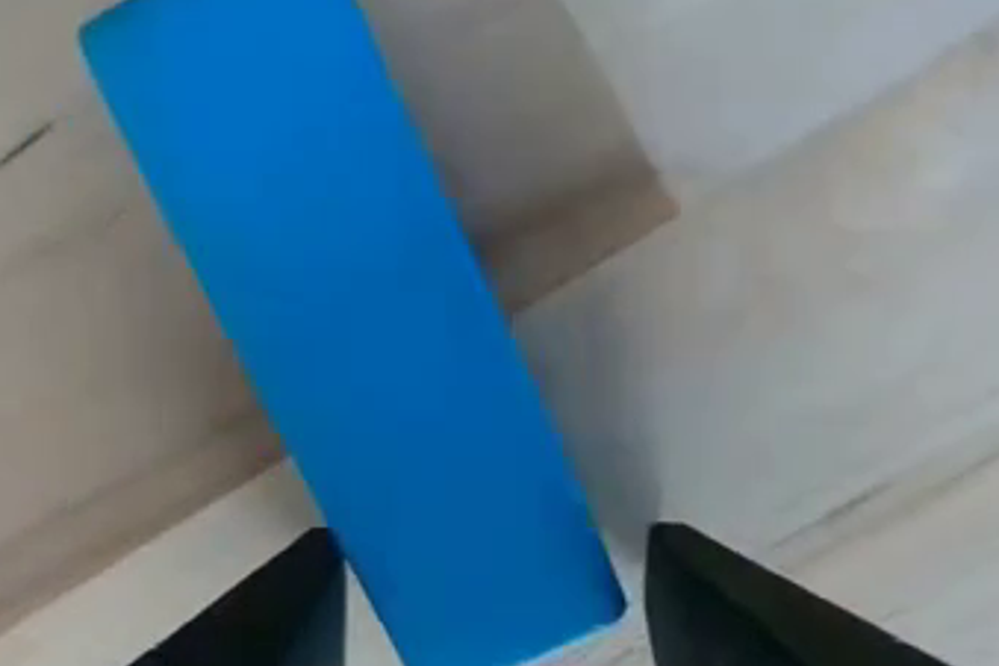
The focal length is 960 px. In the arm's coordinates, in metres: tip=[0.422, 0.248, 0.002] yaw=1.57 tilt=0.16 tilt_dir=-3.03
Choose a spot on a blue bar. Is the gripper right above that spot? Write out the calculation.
Blue bar: pixel (337, 281)
Where the gripper would land: (509, 562)
Error right in the image ~ -0.017 m
Error up in the image ~ 0.033 m
Image right, in the arm's axes = (cos(yaw), sin(yaw)) = (cos(1.57), sin(1.57)) = (0.001, 1.000)
Image up, in the arm's axes = (-sin(yaw), cos(yaw)) = (-1.000, 0.001)
Move = error right * image right + error up * image up = -0.017 * (0.001, 1.000) + 0.033 * (-1.000, 0.001) = (-0.033, -0.017) m
Target = tip + move = (0.422, 0.248) + (-0.033, -0.017) = (0.389, 0.231) m
Distance to move = sqrt((-0.033)**2 + (-0.017)**2) = 0.037 m
Lined up (within 0.02 m)? 0.037 >= 0.02, so no
